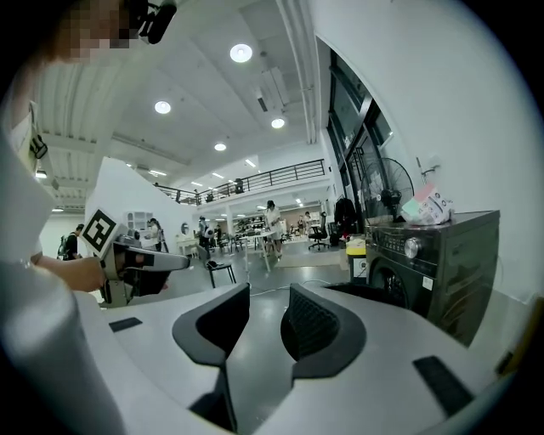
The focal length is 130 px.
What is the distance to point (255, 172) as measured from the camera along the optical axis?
21.399 feet

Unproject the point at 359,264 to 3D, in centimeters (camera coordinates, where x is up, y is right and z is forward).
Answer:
(-45.1, 95.2, 112.6)

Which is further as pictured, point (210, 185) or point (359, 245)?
point (210, 185)

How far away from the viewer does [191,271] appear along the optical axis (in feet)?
9.31

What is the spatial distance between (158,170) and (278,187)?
663.1cm

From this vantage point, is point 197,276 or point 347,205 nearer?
point 197,276

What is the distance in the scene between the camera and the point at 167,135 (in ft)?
12.90

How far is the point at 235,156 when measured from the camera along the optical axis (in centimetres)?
582.8

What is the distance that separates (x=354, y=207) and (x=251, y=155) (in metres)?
5.00

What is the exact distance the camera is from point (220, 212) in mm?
6660

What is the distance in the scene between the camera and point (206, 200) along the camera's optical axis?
671.1 cm

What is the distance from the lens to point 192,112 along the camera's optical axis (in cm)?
336.5

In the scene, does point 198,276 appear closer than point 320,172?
Yes

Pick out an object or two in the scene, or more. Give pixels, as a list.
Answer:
- machine (433,262)

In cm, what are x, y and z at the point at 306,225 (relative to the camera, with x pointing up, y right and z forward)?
(-20.6, 178.5, 584.2)

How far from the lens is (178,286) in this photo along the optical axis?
1.93m

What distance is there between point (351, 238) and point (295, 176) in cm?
459.4

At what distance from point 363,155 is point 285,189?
150.91 inches
